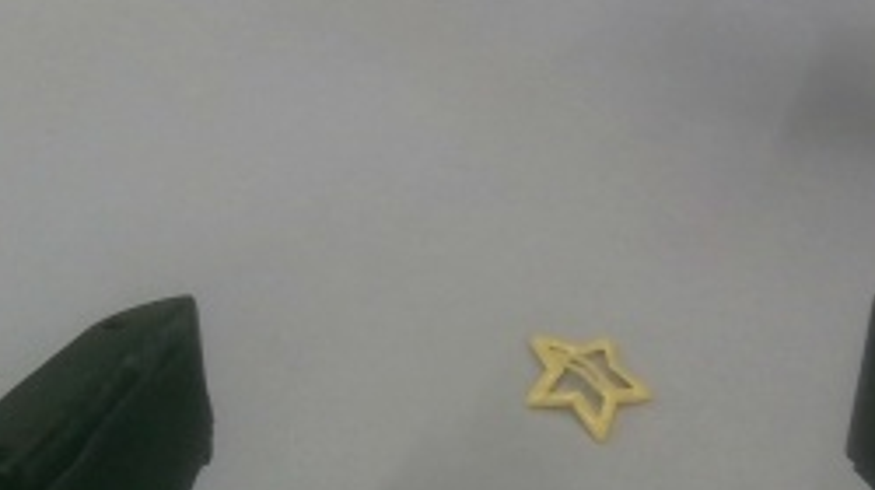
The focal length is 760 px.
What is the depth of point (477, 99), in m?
0.266
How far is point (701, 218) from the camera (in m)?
0.236
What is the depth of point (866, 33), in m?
0.345
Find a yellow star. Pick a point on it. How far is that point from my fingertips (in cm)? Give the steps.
Where the fingertips would meet: pixel (516, 334), depth ≈ 11.4 cm
Yellow star: pixel (582, 362), depth ≈ 18.9 cm
Ahead = object depth - fingertip depth = 18.9 - 11.4 = 7.5 cm
Right of the fingertips ≈ 2.3 cm
Down from the fingertips ≈ 1.2 cm
Total distance = sqrt(ahead^2 + right^2 + down^2) = sqrt(7.5^2 + 2.3^2 + 1.2^2) = 7.9 cm
